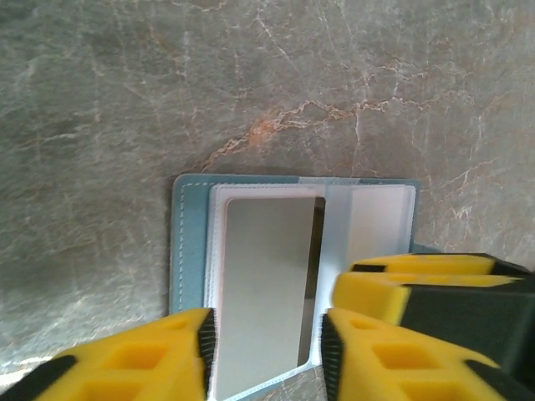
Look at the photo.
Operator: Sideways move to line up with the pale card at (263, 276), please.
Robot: 0.2 centimeters left
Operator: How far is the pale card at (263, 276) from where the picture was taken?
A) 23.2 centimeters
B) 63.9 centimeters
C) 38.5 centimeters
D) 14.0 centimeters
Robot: D
